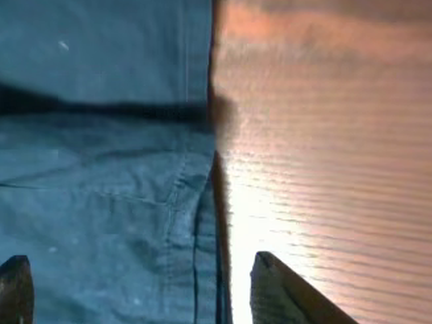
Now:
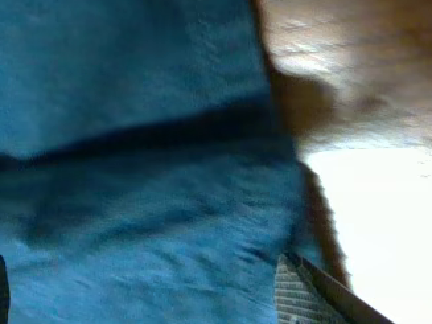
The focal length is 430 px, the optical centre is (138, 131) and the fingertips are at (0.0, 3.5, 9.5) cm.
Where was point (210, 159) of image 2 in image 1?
[172, 125]
